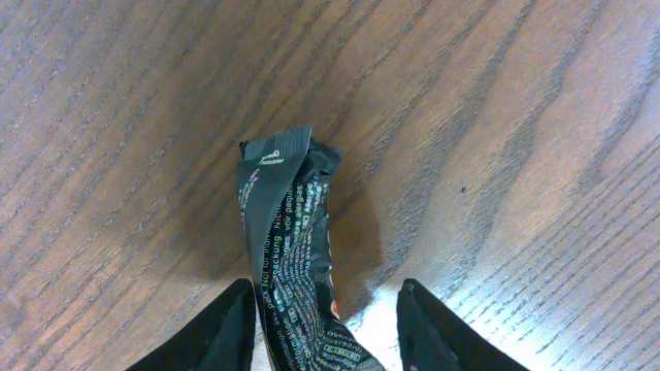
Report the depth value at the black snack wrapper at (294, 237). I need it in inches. 3.4 inches
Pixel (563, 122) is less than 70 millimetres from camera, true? no
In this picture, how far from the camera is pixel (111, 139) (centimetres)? 10.9 centimetres
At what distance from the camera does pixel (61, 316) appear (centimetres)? 11.8 centimetres
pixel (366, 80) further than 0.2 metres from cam no
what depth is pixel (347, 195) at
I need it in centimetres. 10.8 centimetres
